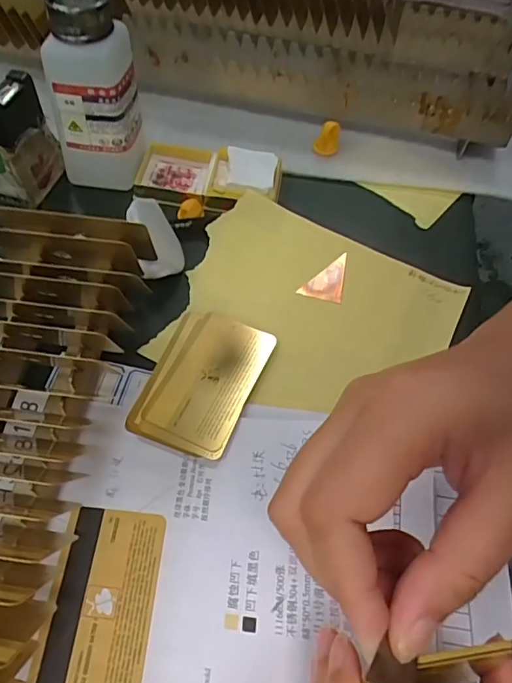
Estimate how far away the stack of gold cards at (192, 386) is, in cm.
30.8
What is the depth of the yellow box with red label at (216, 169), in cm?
39.8
